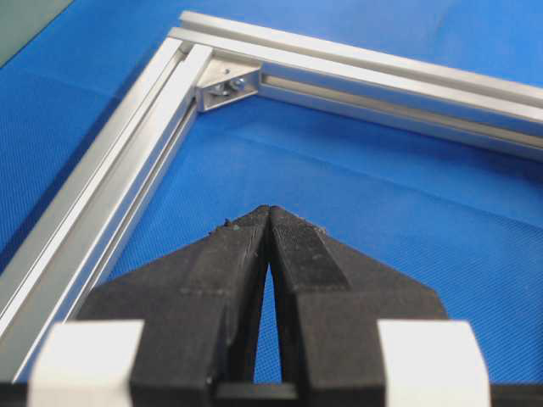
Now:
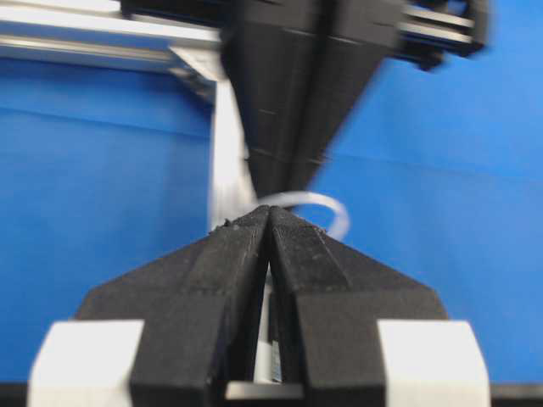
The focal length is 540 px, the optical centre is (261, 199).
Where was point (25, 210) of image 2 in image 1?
hidden
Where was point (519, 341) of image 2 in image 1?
out of view
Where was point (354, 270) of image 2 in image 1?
on the gripper
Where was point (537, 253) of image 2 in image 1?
out of view
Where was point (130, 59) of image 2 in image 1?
[527, 146]
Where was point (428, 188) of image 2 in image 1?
out of view
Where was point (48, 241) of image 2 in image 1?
hidden
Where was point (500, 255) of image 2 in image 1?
out of view
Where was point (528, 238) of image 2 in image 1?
out of view
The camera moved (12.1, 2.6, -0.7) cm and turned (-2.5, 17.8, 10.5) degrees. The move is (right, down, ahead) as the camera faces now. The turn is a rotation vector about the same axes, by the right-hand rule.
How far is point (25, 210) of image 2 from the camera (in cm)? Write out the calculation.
In image 1: hidden, so can't triangulate
Depth by eye ≈ 26.4 cm
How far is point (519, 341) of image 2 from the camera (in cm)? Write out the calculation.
In image 1: out of view, so can't triangulate
Depth by eye ≈ 27.0 cm
